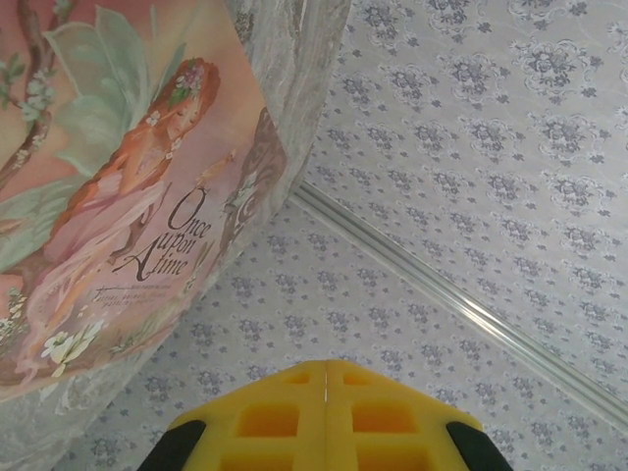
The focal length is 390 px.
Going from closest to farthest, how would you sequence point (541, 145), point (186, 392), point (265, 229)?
point (541, 145)
point (186, 392)
point (265, 229)

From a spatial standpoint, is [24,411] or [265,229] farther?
[265,229]

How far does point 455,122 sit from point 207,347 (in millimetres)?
537

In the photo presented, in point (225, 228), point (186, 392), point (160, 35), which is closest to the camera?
point (160, 35)

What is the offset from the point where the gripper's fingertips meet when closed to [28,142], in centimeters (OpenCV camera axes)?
(-7.7, -5.9, 0.8)

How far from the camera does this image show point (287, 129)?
0.515 metres

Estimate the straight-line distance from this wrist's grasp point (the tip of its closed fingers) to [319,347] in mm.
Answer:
647

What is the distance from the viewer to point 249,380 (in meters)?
0.668

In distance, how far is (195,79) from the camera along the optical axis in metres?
0.144

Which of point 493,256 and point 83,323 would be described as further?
point 493,256

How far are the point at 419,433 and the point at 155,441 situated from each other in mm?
667

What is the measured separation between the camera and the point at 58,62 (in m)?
0.095

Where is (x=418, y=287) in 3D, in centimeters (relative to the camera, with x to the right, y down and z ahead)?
(22.4, 11.0, 80.7)

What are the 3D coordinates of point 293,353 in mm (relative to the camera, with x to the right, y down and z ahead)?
(-33, 216, 703)

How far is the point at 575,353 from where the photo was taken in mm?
716

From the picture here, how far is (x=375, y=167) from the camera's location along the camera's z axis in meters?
0.650

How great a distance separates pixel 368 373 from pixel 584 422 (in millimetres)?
915

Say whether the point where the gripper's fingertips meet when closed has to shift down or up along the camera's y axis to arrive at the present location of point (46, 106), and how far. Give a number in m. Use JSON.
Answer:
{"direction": "up", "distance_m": 0.068}

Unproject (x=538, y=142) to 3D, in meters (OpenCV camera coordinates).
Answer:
(0.273, -0.112, 0.461)

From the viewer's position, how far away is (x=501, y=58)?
41.4 centimetres

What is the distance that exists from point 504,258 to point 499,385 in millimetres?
284

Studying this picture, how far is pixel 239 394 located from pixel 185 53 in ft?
0.375

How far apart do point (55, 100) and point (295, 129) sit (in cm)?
45.4

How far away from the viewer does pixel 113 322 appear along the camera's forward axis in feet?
0.677

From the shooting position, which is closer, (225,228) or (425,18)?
(225,228)

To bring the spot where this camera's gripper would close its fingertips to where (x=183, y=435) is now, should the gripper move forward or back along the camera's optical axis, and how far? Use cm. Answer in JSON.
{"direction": "back", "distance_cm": 3.3}

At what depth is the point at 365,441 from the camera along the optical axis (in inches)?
2.29
